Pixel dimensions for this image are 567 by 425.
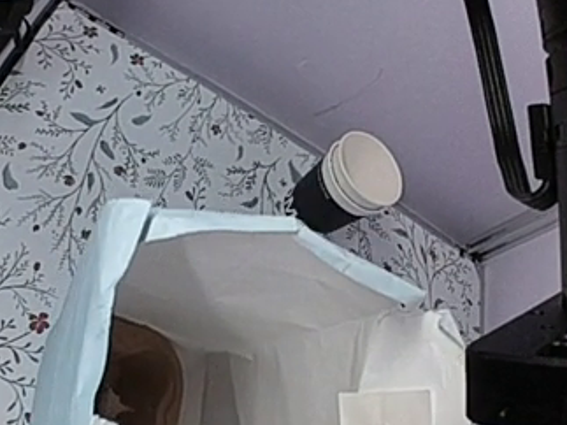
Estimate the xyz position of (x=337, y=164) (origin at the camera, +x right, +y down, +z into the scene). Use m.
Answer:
(0.055, -0.049, 0.601)

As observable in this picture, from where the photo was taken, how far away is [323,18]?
68.3cm

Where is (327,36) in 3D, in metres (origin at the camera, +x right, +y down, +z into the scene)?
(0.052, -0.213, 0.701)

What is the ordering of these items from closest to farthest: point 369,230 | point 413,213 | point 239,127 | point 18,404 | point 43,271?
point 18,404
point 43,271
point 239,127
point 369,230
point 413,213

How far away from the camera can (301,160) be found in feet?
2.46

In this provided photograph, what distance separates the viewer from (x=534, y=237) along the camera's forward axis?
87.0 cm

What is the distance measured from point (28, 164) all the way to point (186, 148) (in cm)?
18.2

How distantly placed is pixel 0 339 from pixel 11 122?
21.3 centimetres

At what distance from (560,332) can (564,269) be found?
20 mm

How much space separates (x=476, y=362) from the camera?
3.73 inches

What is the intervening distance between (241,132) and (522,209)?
45.6 cm

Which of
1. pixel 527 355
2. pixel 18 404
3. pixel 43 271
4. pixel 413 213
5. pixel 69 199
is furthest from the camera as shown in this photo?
pixel 413 213

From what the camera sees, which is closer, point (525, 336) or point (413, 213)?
point (525, 336)

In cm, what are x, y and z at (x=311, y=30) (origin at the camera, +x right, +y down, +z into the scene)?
(3.3, -21.8, 69.7)

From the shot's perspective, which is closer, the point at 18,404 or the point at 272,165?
the point at 18,404

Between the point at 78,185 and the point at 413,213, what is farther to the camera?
the point at 413,213

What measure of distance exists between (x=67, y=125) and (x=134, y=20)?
220mm

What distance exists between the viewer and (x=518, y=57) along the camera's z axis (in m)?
0.66

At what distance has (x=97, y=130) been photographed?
0.59m

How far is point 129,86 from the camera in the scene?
2.089 ft

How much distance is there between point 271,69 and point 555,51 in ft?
2.19

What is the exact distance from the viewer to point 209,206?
636 mm

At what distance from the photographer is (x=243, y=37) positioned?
0.72 m
